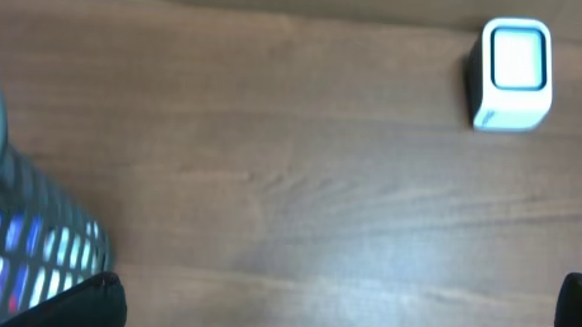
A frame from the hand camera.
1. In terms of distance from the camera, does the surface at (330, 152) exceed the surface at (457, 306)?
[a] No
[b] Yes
b
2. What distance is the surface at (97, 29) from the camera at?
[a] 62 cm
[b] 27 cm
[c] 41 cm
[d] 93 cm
a
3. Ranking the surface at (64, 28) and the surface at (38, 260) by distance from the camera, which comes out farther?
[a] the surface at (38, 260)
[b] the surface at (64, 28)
b
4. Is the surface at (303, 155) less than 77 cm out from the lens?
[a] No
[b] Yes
b
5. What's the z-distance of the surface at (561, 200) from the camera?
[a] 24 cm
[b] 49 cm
b
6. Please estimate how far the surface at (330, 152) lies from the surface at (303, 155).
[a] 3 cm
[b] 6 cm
a
